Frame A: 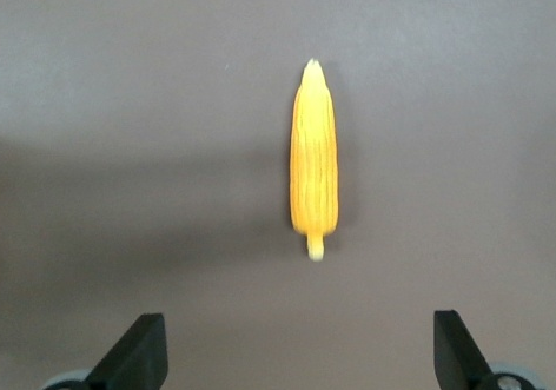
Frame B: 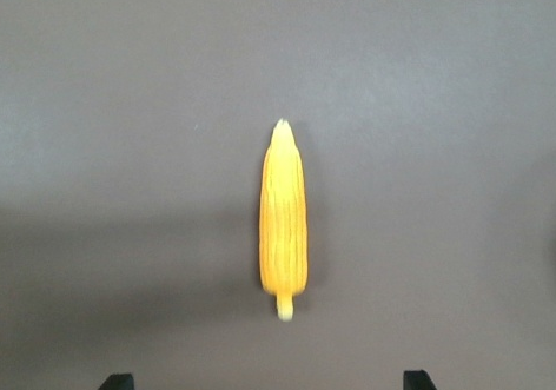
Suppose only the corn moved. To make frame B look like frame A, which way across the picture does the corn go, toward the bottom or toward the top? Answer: toward the top
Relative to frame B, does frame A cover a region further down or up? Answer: down
